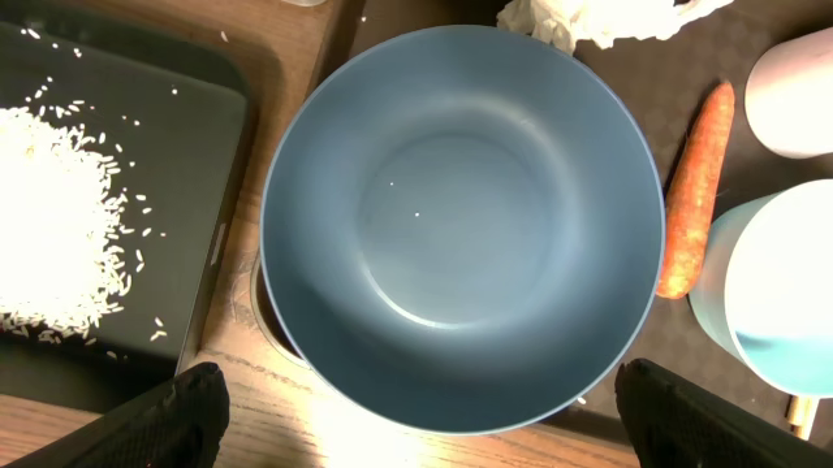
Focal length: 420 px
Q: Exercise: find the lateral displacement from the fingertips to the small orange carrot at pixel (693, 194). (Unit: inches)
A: Right: 6.3 in
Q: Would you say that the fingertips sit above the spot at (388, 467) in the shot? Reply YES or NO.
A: YES
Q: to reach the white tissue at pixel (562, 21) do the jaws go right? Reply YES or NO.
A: YES
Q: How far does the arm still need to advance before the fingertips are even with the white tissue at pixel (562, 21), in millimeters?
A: 193 mm
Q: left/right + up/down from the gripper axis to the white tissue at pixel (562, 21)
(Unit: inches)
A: Right: 3.2 in and up: 3.0 in
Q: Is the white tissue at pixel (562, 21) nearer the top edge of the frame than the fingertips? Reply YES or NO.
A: YES
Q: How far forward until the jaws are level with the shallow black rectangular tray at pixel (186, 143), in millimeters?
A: 166 mm
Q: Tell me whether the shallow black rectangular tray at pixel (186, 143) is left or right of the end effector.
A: Left
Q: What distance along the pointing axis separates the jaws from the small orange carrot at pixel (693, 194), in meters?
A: 0.159 m
